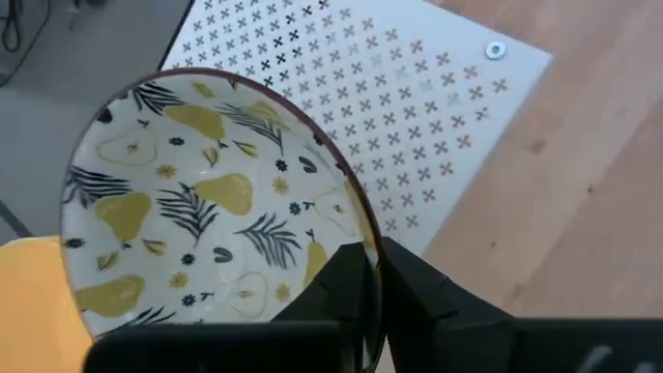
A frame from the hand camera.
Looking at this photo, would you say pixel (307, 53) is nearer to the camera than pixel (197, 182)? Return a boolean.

false

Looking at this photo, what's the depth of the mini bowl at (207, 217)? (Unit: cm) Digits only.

14.6

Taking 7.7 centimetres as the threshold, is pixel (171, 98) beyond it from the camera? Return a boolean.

true

